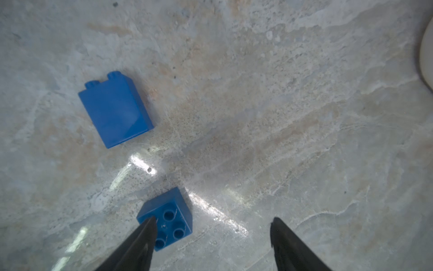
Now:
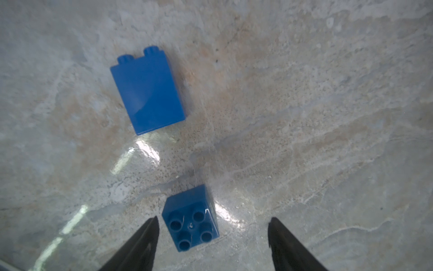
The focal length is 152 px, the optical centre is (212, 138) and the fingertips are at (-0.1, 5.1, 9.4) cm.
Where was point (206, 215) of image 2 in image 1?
[177, 214]
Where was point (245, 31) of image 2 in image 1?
[197, 50]
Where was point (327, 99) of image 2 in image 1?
[277, 99]
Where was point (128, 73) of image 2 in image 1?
[94, 96]
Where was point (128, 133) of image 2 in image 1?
[102, 147]
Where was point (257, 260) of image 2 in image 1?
[236, 254]
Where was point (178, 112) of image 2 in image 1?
[141, 125]
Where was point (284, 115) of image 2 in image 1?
[242, 117]
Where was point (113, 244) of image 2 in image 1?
[98, 252]
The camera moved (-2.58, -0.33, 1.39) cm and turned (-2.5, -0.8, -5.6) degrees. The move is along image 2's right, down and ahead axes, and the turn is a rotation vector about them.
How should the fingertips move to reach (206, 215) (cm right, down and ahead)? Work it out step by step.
In image 1: (177, 214)
Lens distortion: small
Without the rotation = (177, 214) rotated by (2.5, 0.8, 5.6) degrees = (173, 202)
Parallax in x = 173 - 206 = -33 px
Pixels from centre = 173 - 212 = -39 px
Depth = (focal length * move right - pixels from centre * move ahead) / parallax = (152 * (-2.58) - (-39) * 1.39) / (-33) = (-392.16 - (-54.21)) / (-33) = -337.95 / (-33) = 10.2 cm
Right of the camera ~ -0.4 cm
Down from the camera ~ 4.8 cm
Offset = (right, down, depth) - fingertips = (-0.4, 4.8, 10.2) - (-0.1, 5.1, 9.4) = (-0.3, -0.3, 0.8) cm
Would closing now pinch that exact spot? maybe
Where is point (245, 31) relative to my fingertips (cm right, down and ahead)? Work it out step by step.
In image 1: (197, 50)
Lens distortion: small
Without the rotation = (197, 50) rotated by (2.5, 0.8, 5.6) degrees = (208, 40)
Parallax in x = 208 - 245 = -37 px
Pixels from centre = 208 - 212 = -4 px
Depth = (focal length * move right - pixels from centre * move ahead) / parallax = (152 * (-2.58) - (-4) * 1.39) / (-37) = (-392.16 - (-5.56)) / (-37) = -386.6 / (-37) = 10.4 cm
Right of the camera ~ 2.3 cm
Down from the camera ~ -6.9 cm
Offset = (right, down, depth) - fingertips = (2.3, -6.9, 10.4) - (-0.1, 5.1, 9.4) = (2.4, -12.0, 1.0) cm
Would closing now pinch that exact spot? no
